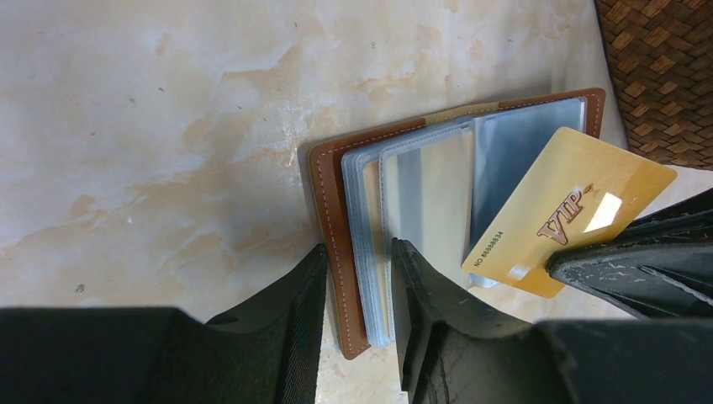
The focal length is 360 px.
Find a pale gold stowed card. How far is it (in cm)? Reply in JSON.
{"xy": [588, 187], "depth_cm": 15.3}
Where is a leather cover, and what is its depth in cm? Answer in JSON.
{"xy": [328, 151], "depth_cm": 13.7}
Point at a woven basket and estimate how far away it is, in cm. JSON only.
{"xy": [657, 31], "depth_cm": 19.7}
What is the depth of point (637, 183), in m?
0.148
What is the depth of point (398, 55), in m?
0.148
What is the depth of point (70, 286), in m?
0.108
